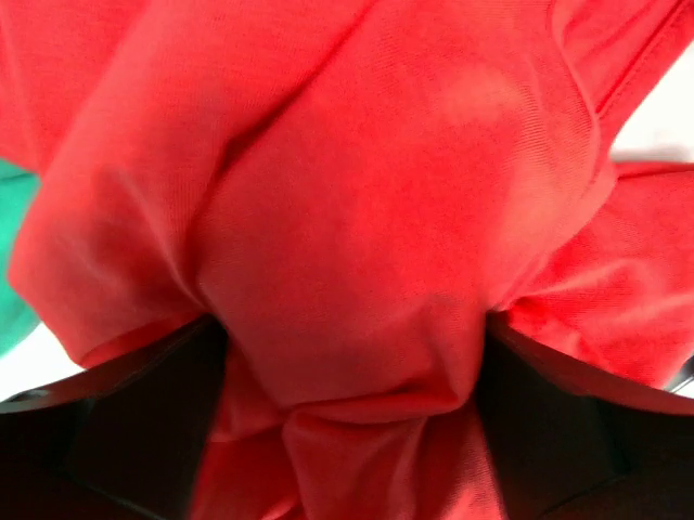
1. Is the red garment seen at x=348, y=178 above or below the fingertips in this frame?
Above
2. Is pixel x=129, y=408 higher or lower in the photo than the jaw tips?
Lower
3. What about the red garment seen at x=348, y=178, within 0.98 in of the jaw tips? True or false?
False
